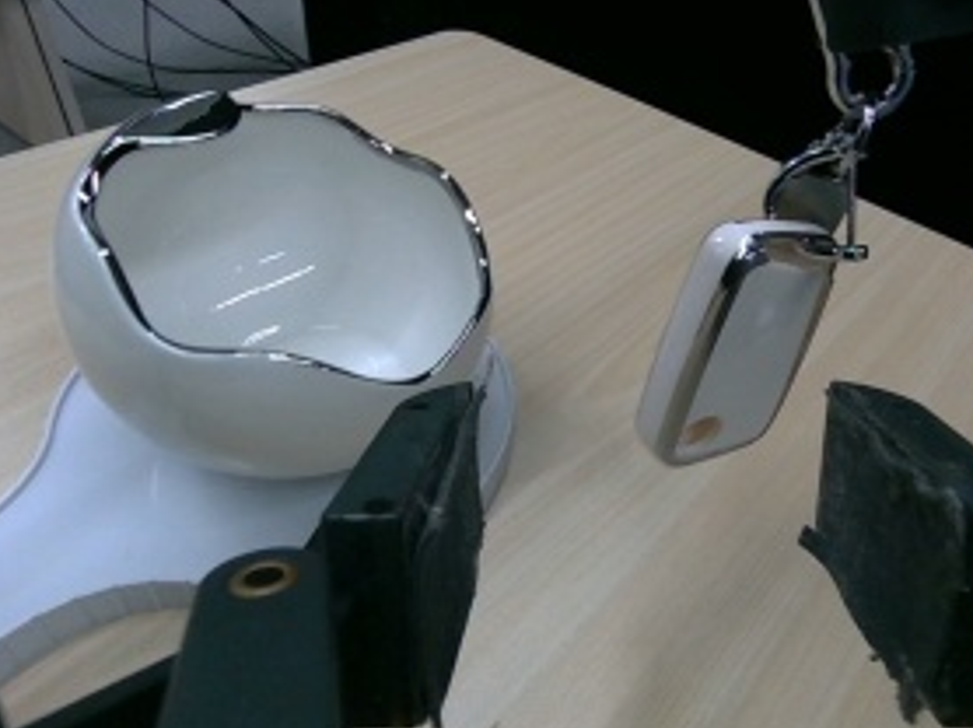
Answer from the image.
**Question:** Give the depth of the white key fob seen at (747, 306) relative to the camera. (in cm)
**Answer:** I'd estimate 16 cm.

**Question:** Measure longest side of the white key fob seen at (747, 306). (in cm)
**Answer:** I'd say 6 cm.

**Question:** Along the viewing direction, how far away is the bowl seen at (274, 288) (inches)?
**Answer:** Estimated at 11 in.

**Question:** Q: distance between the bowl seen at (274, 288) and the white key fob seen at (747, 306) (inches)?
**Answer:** Approximately 8 in.

